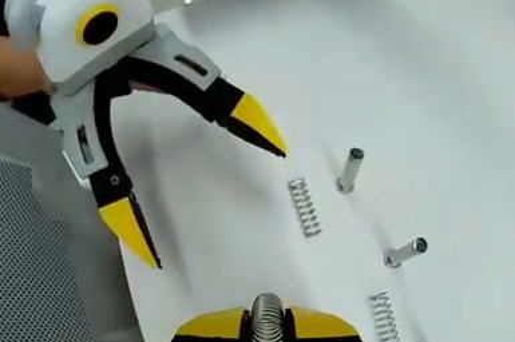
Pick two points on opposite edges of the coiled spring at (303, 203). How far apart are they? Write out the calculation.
Physical span: about 5.2 cm
Opposite edges: (295, 179), (314, 235)
Apparent span = sqrt((314 - 295)^2 + (235 - 179)^2) = 59 px
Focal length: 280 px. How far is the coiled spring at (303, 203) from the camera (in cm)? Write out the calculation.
Depth = focal length * physical span / apparent span = 280 * 5.2 / 59 = 24.7 cm
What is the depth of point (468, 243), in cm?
21.1
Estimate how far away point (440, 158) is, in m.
0.25
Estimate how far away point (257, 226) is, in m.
0.24
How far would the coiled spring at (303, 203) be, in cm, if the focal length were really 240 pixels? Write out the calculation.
Depth = focal length * physical span / apparent span = 240 * 5.2 / 59 = 21.2 cm
